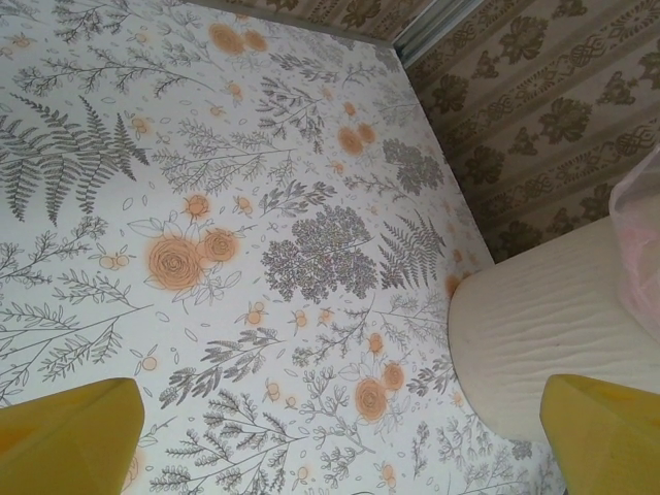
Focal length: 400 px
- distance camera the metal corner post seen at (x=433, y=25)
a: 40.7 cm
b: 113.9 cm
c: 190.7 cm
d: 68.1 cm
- d
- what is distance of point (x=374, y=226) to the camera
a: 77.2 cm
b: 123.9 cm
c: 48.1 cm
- c
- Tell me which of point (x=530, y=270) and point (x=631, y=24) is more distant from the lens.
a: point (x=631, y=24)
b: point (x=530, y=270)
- a
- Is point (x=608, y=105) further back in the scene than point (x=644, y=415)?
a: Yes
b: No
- a
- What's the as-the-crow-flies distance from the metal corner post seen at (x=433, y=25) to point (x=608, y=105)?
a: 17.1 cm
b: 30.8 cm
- b
